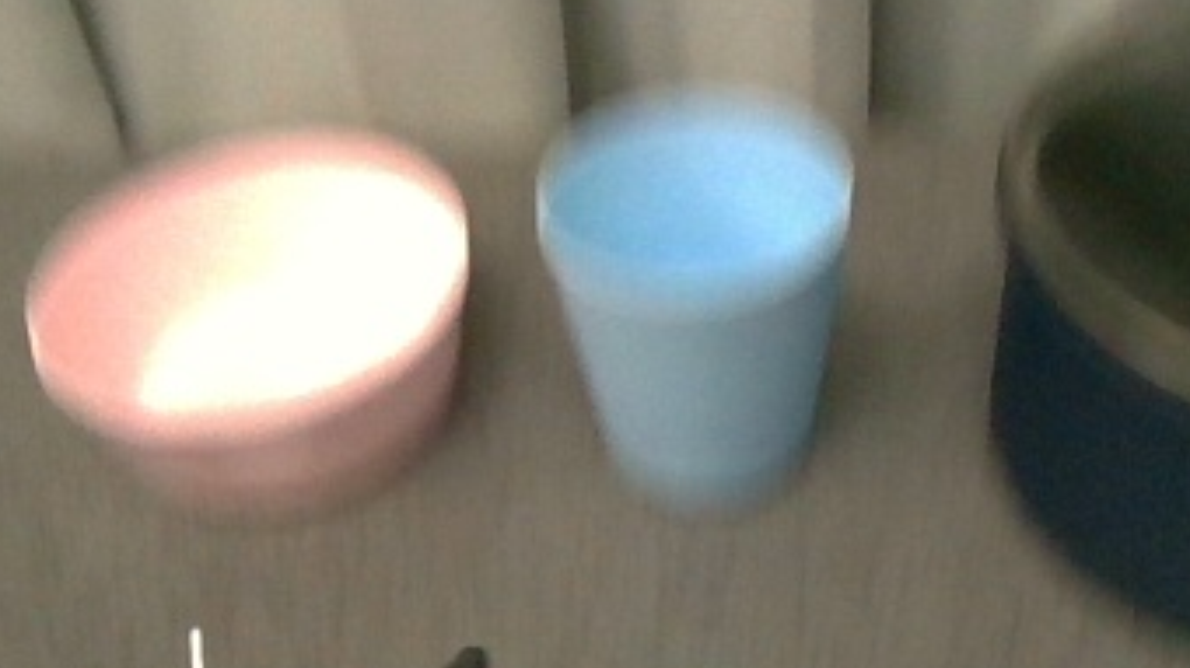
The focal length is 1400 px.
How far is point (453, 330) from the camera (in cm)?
38.2
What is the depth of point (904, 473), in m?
0.391
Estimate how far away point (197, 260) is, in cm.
42.7
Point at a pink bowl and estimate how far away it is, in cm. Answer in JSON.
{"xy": [250, 313], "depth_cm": 43.7}
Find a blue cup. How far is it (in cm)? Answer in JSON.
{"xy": [691, 201], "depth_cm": 38.4}
